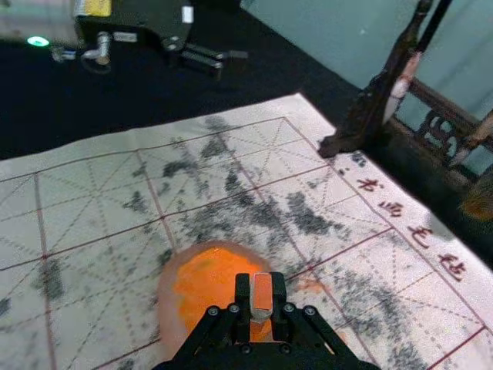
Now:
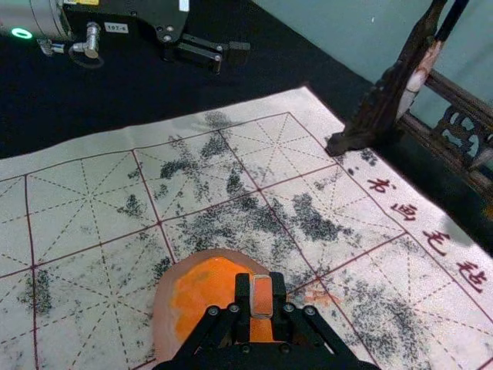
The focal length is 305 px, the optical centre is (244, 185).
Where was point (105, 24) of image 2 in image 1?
[115, 33]
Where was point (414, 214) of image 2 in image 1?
[399, 211]
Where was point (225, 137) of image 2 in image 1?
[223, 140]
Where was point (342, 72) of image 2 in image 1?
[334, 80]
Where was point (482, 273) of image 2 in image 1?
[461, 264]
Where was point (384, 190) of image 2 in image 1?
[372, 189]
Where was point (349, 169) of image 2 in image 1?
[340, 170]
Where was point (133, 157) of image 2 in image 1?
[137, 157]
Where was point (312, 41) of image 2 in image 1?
[306, 50]
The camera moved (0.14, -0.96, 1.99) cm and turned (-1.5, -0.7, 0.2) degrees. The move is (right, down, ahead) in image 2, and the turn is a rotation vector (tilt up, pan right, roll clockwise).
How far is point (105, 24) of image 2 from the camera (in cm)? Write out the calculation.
In image 1: (115, 33)
Lens distortion: small
With the camera's turn undone = (115, 33) rotated by (1.5, 0.7, -0.2) degrees = (117, 24)
Parallax in x = 117 - 105 = 12 px
Pixels from centre = 117 - 244 = -127 px
Depth = (focal length · move right - pixels from centre · move ahead) / parallax = (305 · 0.14 - (-127) · 1.99) / 12 = (42.7 - (-252.73)) / 12 = 295.43 / 12 = 24.6 cm
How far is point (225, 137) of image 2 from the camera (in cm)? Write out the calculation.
In image 1: (223, 140)
Lens distortion: small
With the camera's turn undone = (223, 140) rotated by (1.5, 0.7, -0.2) degrees = (226, 132)
Parallax in y = 132 - 137 = -5 px, too small to triangulate
Estimated depth ≈ 34.4 cm
